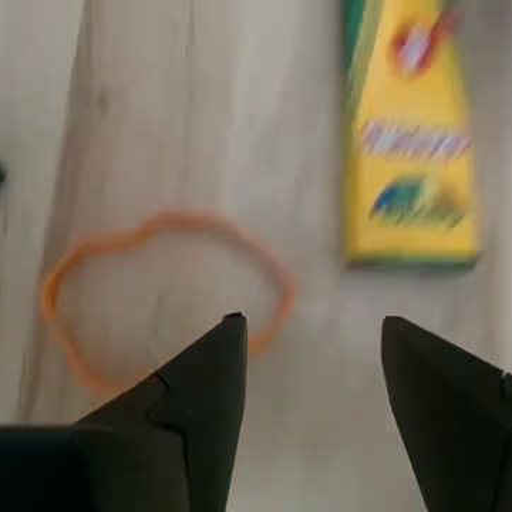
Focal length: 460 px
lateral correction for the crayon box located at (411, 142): right
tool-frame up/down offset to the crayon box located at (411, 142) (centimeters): up: 4.2
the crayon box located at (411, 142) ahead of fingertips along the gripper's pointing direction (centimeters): 4.0
